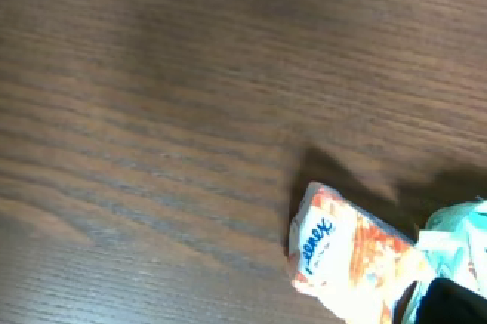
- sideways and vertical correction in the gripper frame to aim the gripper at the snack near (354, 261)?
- right 77 millimeters, down 75 millimeters
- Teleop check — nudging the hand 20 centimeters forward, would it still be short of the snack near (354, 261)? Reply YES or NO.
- NO
